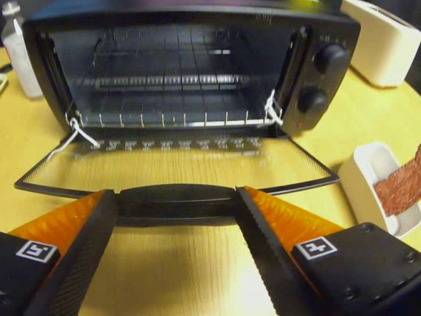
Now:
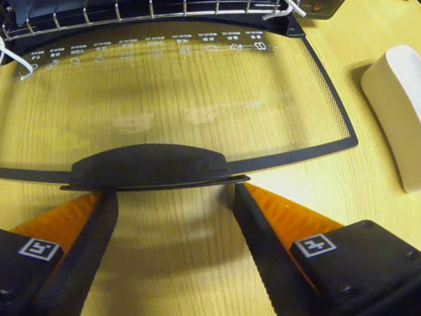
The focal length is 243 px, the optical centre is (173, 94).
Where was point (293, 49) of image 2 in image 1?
[282, 153]
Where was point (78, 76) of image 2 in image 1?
[124, 167]
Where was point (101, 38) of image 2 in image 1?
[147, 137]
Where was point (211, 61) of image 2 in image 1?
[220, 164]
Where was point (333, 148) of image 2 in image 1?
hidden
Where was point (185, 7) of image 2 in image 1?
[206, 120]
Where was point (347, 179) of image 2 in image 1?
hidden
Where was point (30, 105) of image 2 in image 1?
[85, 182]
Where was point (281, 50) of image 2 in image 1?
[272, 155]
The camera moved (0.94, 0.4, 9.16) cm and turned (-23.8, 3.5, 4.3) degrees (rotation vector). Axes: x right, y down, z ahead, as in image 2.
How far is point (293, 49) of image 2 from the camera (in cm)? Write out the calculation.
In image 1: (282, 153)
Lens distortion: too large to triangulate
Depth by eye ~ 21.4 cm
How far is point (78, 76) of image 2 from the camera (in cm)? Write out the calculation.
In image 1: (124, 167)
Lens distortion: too large to triangulate
Depth by eye ~ 20.0 cm
